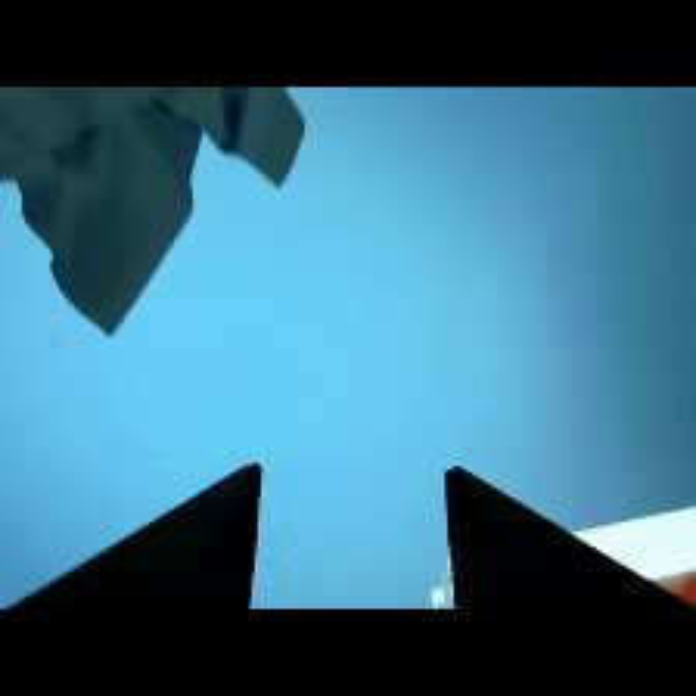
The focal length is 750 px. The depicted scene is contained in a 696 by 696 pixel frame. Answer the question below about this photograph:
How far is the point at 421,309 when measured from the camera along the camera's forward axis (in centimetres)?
33.9

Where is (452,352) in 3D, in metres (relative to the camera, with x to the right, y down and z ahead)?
(0.058, -0.003, 0.344)

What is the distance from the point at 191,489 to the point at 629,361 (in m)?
0.213

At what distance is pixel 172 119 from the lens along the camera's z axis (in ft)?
1.048

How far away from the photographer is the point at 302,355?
33.4 cm

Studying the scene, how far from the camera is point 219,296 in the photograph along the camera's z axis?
32.8 centimetres

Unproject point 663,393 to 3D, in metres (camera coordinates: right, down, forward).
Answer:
(0.162, 0.016, 0.357)

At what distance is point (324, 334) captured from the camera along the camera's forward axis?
33.5 centimetres

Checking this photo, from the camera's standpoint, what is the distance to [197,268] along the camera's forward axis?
0.326 metres

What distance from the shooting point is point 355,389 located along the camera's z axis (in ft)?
1.113

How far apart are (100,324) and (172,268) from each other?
0.128ft

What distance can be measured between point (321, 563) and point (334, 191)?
0.169m

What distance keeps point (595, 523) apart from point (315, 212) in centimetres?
19.8

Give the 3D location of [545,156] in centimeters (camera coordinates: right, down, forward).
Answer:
(10.1, -9.4, 34.4)

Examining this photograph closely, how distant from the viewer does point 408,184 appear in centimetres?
33.3

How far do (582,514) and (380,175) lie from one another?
18.6 cm

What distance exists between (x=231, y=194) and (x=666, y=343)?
0.708 feet

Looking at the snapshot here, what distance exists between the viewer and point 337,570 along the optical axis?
0.344m
